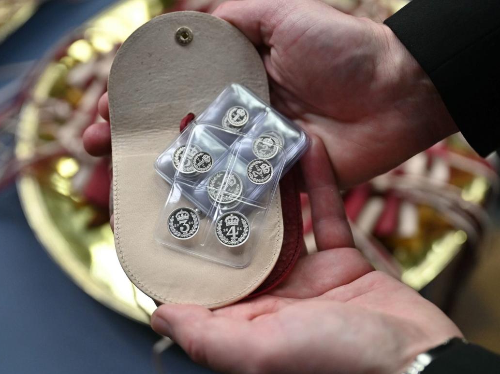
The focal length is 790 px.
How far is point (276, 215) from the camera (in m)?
0.407
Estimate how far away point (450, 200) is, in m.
0.484
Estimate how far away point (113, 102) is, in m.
0.416
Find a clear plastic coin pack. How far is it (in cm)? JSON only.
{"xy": [227, 177], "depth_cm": 40.7}
